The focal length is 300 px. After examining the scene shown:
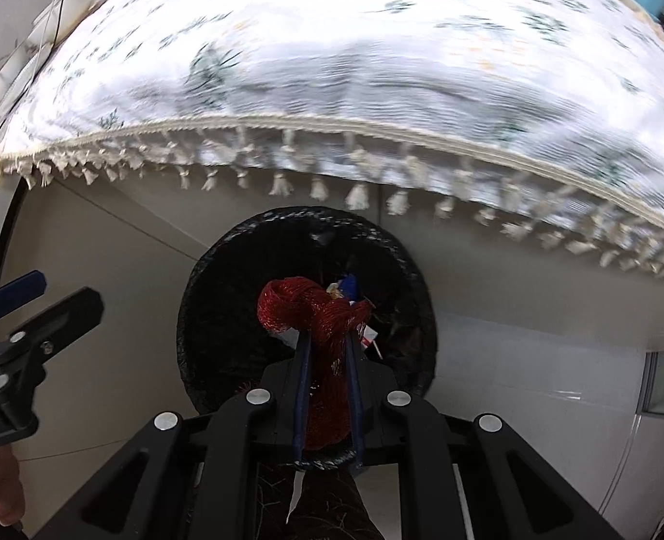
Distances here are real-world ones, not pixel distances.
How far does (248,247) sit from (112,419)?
20.56 inches

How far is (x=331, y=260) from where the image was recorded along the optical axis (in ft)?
1.200

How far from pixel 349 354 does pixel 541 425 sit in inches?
42.12

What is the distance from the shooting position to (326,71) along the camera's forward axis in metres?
0.104

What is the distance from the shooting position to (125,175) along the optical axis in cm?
24.8

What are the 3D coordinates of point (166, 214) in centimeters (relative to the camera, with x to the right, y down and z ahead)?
(-31.1, -10.4, 49.1)

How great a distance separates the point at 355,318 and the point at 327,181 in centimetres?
11.9

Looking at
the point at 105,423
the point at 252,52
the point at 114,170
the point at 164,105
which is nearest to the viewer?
the point at 252,52

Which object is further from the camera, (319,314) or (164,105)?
(164,105)

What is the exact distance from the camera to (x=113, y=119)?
14.7 cm

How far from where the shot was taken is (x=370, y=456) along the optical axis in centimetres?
6.3

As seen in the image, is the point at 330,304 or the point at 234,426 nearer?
the point at 234,426

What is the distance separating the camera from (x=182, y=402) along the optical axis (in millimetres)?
716

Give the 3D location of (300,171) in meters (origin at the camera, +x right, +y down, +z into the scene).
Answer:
(-0.020, -0.064, 0.184)

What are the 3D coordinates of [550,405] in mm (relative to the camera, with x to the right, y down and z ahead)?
(743, 465, 736)

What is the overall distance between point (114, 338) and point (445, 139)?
0.610 metres

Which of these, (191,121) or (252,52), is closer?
(252,52)

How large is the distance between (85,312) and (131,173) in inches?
8.68

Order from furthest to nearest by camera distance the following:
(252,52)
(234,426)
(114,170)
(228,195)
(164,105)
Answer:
(228,195), (114,170), (164,105), (252,52), (234,426)

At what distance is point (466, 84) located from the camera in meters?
0.091

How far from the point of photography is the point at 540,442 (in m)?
0.708

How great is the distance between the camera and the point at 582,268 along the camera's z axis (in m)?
0.237

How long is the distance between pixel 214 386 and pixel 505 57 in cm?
38.4
